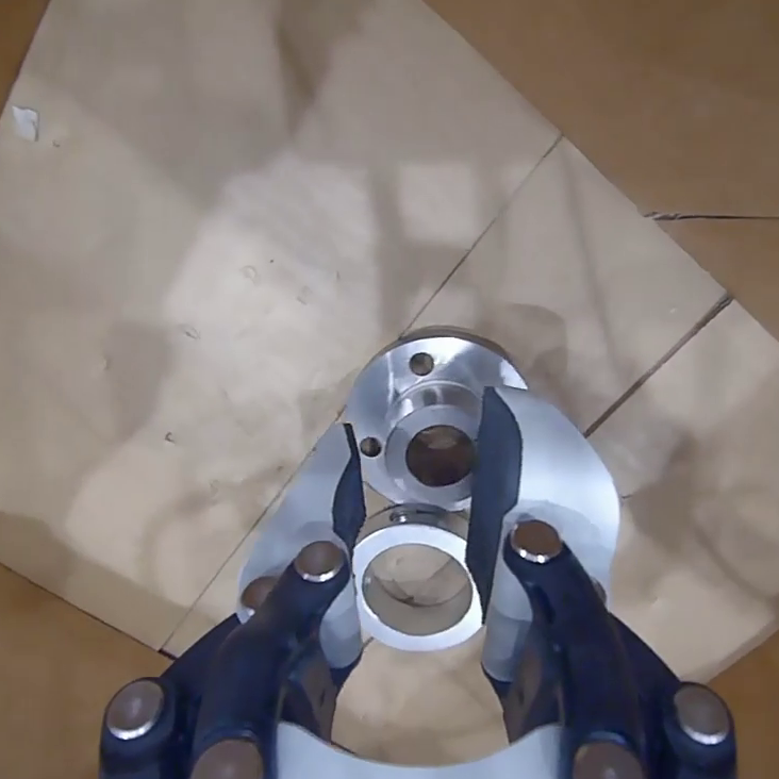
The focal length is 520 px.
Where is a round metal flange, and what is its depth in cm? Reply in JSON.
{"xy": [414, 410], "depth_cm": 13.9}
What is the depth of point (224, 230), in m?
0.142
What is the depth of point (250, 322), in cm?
15.1
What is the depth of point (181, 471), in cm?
16.9
